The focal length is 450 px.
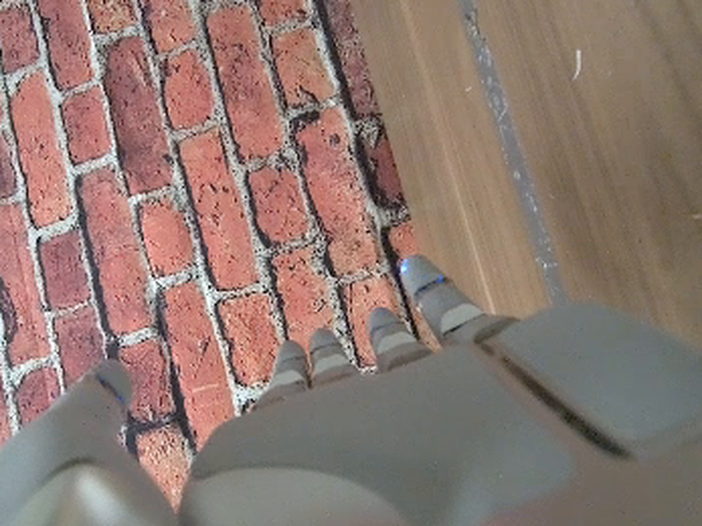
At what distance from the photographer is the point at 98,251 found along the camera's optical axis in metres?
0.490

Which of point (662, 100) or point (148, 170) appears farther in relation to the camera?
point (148, 170)

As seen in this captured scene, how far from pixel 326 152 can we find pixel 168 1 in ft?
0.874

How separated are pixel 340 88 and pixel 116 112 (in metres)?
0.274

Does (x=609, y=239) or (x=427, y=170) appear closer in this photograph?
(x=609, y=239)

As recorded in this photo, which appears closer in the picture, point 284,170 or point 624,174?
point 624,174

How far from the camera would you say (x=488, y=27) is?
0.250 meters

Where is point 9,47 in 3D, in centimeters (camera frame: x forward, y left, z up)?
(50.4, 44.2, 26.0)

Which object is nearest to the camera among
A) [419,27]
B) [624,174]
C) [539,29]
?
[624,174]

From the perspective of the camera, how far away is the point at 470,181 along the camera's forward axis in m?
0.326

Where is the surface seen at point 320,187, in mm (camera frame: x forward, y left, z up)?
(519, 38, 80)

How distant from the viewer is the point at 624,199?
0.625 ft

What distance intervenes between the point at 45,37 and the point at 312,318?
47.4 centimetres

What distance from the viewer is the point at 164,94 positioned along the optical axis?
0.513m

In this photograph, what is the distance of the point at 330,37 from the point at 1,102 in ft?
1.397

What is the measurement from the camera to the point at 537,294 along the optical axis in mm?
277

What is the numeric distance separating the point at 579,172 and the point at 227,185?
0.385 meters

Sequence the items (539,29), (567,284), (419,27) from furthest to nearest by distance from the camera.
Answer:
(419,27) → (567,284) → (539,29)

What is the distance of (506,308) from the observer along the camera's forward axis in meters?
0.325

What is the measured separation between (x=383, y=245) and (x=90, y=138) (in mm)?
374

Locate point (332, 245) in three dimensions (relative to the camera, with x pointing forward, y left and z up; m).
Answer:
(0.514, 0.024, 0.018)

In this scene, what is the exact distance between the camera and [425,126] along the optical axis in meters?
0.385

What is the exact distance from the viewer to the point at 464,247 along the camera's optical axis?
1.224 feet
